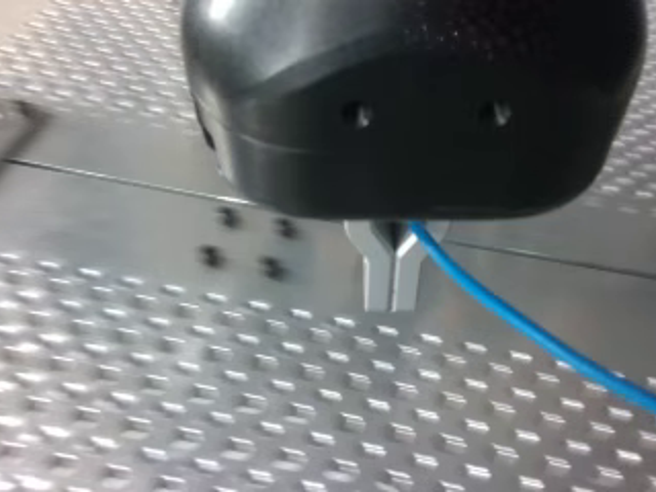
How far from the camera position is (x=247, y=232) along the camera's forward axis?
1.058ft

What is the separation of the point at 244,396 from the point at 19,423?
85 mm

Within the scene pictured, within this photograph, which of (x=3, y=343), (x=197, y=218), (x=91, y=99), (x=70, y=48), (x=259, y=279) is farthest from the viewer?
(x=70, y=48)

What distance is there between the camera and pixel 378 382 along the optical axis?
26.1 cm

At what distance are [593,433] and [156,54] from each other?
0.369 metres

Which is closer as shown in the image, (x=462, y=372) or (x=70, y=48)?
(x=462, y=372)

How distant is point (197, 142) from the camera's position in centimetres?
37.7

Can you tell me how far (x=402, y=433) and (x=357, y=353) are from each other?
4.1 centimetres

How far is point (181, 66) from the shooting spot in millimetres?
440

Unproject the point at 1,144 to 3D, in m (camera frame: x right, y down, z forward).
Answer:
(-0.182, -0.056, 0.355)

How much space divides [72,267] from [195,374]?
8.7 cm

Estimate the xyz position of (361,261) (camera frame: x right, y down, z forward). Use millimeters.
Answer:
(17, 8, 313)

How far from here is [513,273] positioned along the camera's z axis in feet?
1.029

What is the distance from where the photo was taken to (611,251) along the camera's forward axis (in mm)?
332

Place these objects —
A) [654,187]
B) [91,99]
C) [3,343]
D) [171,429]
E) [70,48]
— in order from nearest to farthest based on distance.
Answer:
[171,429], [3,343], [654,187], [91,99], [70,48]

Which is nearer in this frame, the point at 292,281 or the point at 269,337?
the point at 269,337

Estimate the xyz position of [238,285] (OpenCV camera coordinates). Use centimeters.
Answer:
(-4.2, 1.9, 29.6)

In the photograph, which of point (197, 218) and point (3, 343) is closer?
point (3, 343)

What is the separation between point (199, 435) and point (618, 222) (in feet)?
0.836

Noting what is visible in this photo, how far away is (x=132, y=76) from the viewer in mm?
424

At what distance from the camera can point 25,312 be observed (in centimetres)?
27.7

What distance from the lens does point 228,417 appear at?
246mm

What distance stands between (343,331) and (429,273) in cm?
5.9
